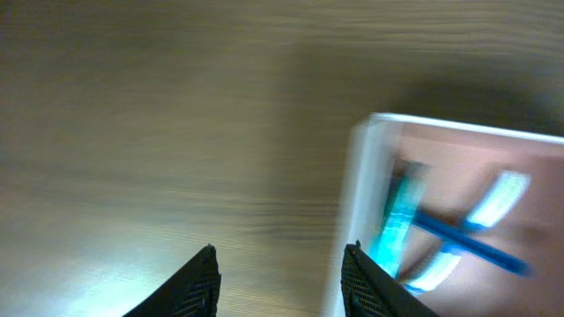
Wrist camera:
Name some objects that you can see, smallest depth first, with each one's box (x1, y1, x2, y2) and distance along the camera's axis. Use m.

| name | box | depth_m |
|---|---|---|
| white box | [323, 114, 564, 317] | 0.229 |
| teal marker | [369, 163, 425, 278] | 0.239 |

